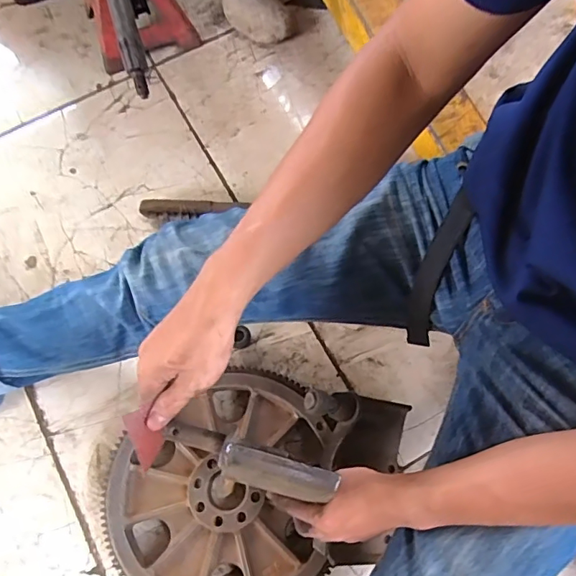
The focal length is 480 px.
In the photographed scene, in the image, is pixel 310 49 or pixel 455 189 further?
pixel 310 49

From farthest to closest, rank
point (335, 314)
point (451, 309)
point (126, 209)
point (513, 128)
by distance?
1. point (126, 209)
2. point (335, 314)
3. point (451, 309)
4. point (513, 128)

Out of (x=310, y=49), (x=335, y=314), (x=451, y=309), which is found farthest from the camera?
(x=310, y=49)

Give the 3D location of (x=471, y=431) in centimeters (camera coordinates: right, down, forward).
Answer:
(17.6, 13.8, 43.6)

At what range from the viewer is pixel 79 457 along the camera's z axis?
0.69 metres

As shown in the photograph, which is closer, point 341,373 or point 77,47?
point 341,373

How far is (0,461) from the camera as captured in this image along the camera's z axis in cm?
70.1

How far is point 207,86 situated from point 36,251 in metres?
0.40

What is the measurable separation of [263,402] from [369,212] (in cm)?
30.7

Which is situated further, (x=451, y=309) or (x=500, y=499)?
(x=451, y=309)

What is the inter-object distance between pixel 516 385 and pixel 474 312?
75 mm

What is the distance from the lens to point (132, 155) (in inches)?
34.53

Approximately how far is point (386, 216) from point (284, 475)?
0.873 ft

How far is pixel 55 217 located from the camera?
33.18 inches

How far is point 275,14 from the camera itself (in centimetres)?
90.2

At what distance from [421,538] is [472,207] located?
304mm

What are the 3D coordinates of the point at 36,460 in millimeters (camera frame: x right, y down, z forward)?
(-349, 245, 692)

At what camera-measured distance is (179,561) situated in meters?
0.58

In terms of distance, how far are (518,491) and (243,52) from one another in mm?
864

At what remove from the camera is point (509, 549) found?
0.37 meters

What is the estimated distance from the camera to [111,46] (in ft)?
3.02

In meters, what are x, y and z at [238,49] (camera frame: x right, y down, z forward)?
(-0.082, -0.422, 0.945)

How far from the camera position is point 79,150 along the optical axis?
887 mm
